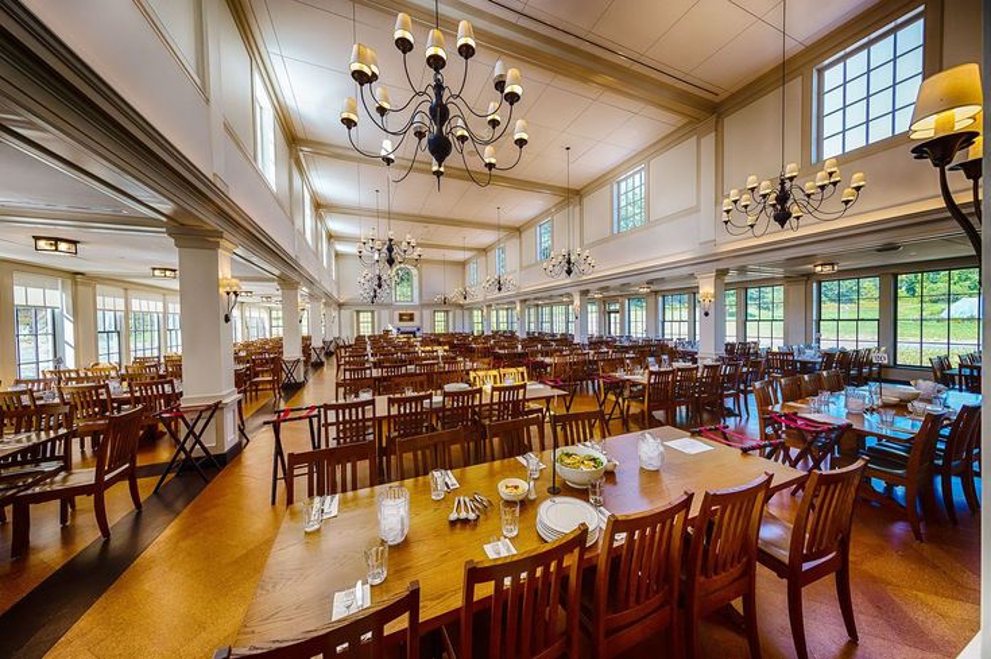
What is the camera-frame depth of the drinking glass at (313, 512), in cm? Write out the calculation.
Edges: (313, 497), (313, 532)
Real size across the line of sight ≈ 16.3 cm
Size in pixels = 532 − 497 = 35 px
Focal length ≈ 330 px
Distance from the camera = focal length × real size ÷ size in pixels = 330 × 16.3 ÷ 35 = 153.7 cm
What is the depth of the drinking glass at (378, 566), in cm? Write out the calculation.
Edges: (377, 541), (377, 585)
Real size across the line of sight ≈ 15.5 cm
Size in pixels = 585 − 541 = 44 px
Distance from the camera = focal length × real size ÷ size in pixels = 330 × 15.5 ÷ 44 = 116.2 cm
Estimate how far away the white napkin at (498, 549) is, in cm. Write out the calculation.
Edges: (485, 555), (513, 544)
Real size across the line of sight ≈ 11.7 cm
Size in pixels = √((513 − 485)² + (555 − 544)²) = 30 px
Distance from the camera = focal length × real size ÷ size in pixels = 330 × 11.7 ÷ 30 = 128.7 cm
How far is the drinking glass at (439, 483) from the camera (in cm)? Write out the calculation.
Edges: (438, 469), (439, 500)
Real size across the line of sight ≈ 16.6 cm
Size in pixels = √((439 − 438)² + (500 − 469)²) = 31 px
Distance from the camera = focal length × real size ÷ size in pixels = 330 × 16.6 ÷ 31 = 176.7 cm
